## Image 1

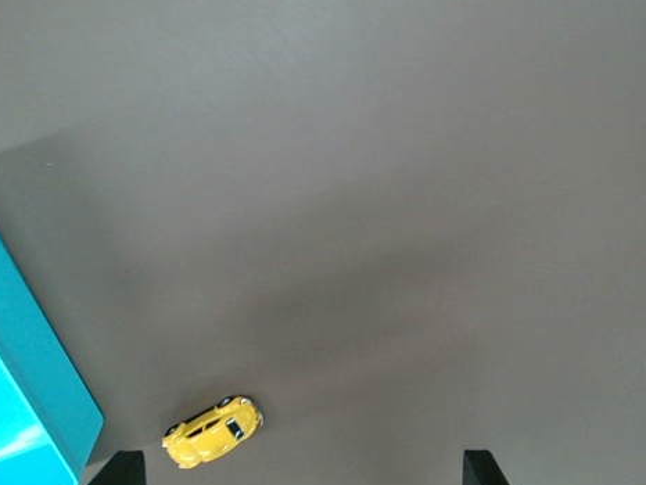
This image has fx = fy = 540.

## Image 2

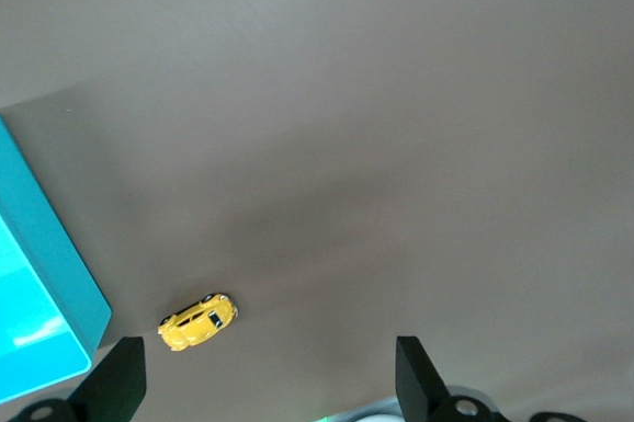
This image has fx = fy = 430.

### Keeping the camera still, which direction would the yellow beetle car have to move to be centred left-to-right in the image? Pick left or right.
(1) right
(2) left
(1)

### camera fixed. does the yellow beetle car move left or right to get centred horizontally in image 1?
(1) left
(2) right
(2)

